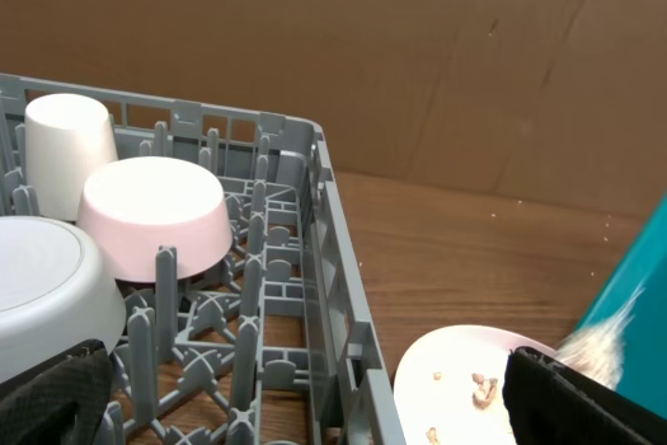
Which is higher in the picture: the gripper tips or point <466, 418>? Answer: the gripper tips
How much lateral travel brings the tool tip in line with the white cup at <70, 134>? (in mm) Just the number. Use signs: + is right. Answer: -176
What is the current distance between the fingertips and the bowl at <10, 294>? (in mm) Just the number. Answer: 176
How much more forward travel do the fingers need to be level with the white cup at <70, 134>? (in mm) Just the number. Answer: 228
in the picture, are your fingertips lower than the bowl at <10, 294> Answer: yes
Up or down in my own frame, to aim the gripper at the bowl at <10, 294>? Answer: down
